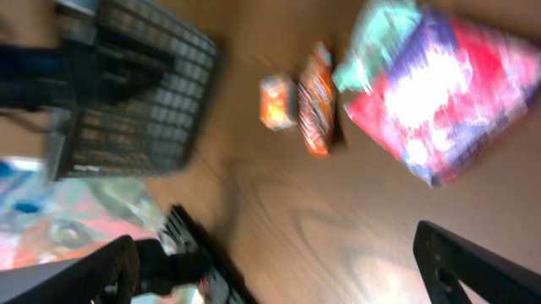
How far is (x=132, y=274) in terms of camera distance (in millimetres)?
91

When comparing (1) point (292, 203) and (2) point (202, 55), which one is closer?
(1) point (292, 203)

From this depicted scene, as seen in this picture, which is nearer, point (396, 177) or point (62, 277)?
point (62, 277)

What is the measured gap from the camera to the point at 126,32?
487mm

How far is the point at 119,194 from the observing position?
3.243ft

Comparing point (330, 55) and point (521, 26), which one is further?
point (330, 55)

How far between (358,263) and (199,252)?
328 millimetres

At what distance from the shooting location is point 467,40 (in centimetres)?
24.0

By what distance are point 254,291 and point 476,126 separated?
393mm

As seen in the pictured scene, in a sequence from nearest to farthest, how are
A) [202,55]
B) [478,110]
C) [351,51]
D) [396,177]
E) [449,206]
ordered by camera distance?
[478,110] → [449,206] → [396,177] → [351,51] → [202,55]

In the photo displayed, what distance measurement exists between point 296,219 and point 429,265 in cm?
34.0

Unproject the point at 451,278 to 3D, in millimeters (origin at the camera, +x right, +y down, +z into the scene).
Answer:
(52, 36, 77)

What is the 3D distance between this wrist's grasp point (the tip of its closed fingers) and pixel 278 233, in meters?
0.357

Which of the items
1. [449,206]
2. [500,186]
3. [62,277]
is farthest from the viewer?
[449,206]

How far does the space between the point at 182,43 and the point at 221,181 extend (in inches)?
11.65

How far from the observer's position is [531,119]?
24.5cm

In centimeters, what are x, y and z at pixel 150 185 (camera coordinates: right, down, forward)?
(-36.4, 10.6, 84.4)

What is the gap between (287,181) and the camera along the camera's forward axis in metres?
0.442

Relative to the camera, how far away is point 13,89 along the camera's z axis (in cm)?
22.8

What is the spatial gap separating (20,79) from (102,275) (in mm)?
243

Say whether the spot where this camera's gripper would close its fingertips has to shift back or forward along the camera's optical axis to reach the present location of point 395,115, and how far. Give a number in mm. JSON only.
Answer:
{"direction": "forward", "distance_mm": 179}

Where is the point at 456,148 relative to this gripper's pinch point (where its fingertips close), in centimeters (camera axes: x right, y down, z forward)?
(16.2, -3.7, 14.0)

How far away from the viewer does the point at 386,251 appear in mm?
315

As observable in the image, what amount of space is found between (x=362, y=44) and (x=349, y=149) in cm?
13.4

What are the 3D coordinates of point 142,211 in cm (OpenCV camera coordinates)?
(-46.5, 22.5, 101.1)

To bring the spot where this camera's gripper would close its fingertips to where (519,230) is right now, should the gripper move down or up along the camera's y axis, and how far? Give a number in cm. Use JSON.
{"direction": "down", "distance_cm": 3.5}

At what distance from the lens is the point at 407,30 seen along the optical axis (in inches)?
12.55
